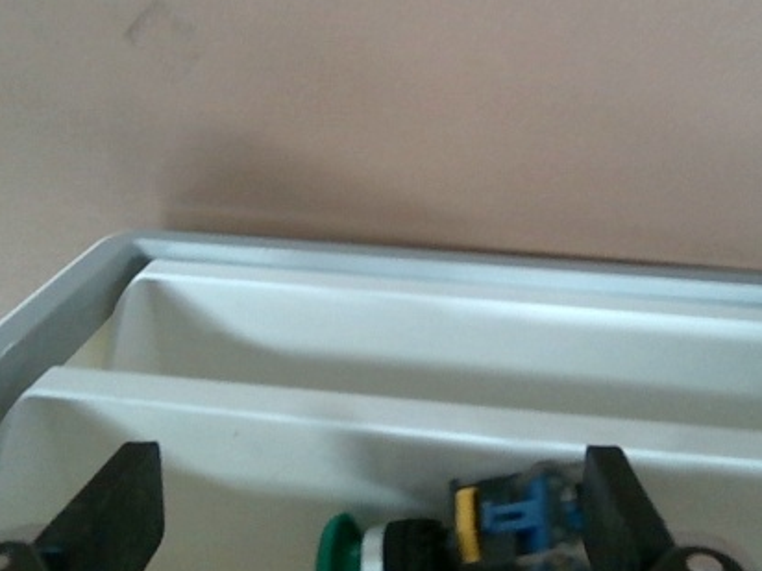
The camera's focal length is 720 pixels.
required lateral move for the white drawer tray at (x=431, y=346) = right
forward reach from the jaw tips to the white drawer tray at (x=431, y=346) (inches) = 3
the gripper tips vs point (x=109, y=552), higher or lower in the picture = higher
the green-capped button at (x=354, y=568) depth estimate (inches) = 7
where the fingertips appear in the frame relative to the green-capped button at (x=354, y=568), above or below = above
